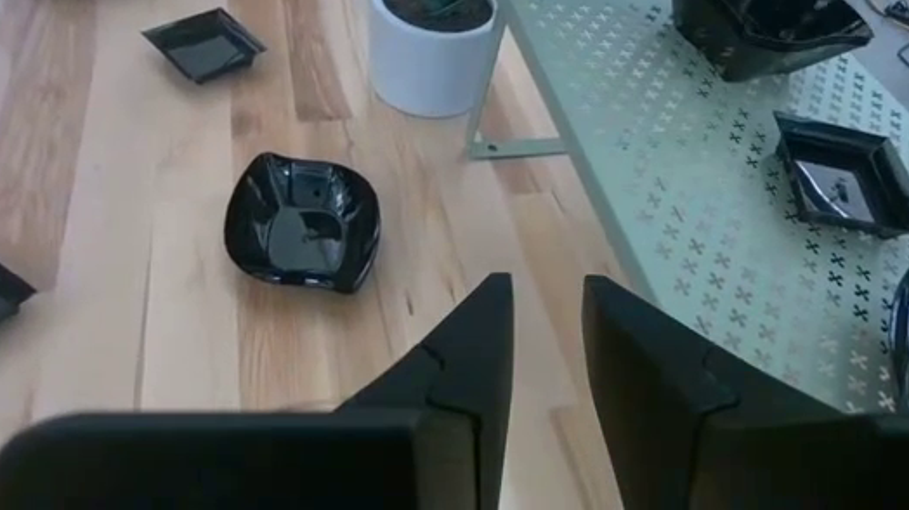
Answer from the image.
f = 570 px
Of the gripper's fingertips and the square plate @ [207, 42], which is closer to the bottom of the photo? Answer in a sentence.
The gripper's fingertips are closer to the bottom edge than the square plate @ [207, 42].
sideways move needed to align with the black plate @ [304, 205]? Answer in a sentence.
To line the gripper up with the black plate @ [304, 205], it needs to move 5 inches left.
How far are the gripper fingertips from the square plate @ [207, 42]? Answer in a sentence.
The distance separating the square plate @ [207, 42] from the fingertips is 16 inches.
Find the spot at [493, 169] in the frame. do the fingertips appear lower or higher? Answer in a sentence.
The fingertips are lower in the frame.
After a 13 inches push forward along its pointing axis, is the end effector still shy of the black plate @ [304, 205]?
No
